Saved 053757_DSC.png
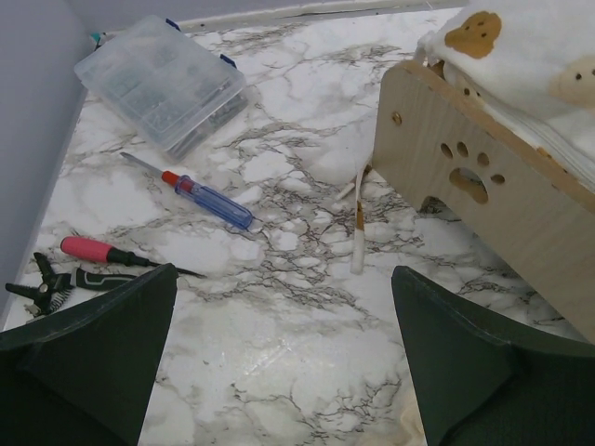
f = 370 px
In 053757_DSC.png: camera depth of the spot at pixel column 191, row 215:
0.405 m
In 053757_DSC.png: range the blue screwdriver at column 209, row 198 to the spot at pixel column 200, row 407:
0.204 m
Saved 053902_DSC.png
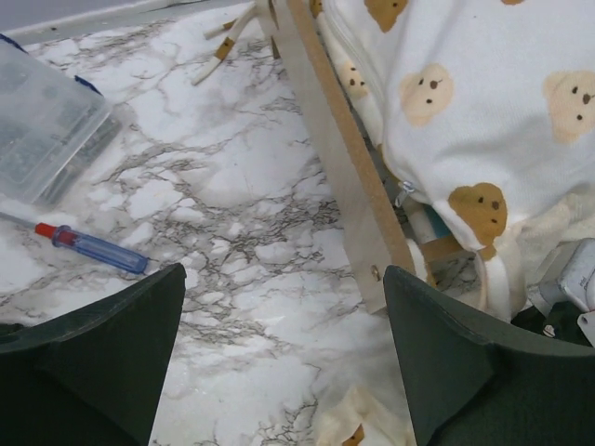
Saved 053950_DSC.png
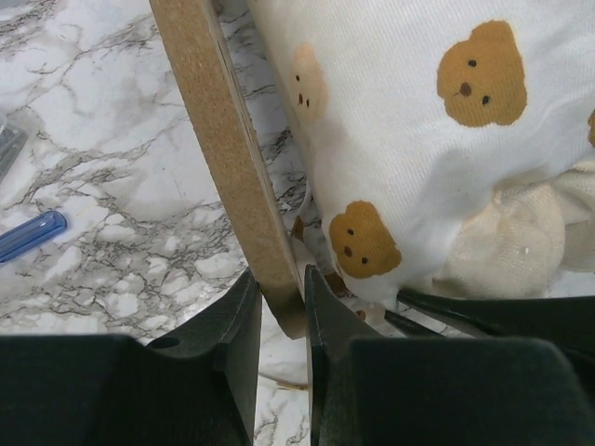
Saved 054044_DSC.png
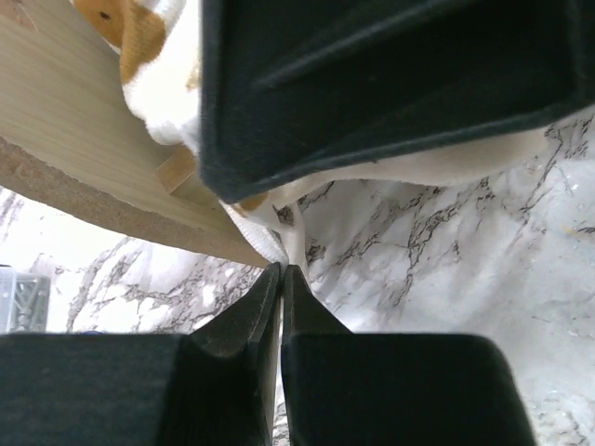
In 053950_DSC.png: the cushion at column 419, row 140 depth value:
0.147 m
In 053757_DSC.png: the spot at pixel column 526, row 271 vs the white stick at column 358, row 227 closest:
the spot at pixel column 526, row 271
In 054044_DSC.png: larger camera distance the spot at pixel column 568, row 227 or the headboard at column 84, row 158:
the spot at pixel column 568, row 227
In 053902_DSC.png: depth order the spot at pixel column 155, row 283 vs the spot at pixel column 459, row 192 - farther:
the spot at pixel column 459, row 192
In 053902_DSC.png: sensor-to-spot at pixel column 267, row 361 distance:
0.335 m
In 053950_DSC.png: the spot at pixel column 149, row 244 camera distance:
0.340 m
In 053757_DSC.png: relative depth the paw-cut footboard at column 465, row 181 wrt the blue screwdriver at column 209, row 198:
-0.105 m
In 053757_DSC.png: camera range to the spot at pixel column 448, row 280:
0.343 m
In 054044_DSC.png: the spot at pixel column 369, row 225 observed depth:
0.230 m
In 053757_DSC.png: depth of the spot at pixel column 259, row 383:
0.323 m
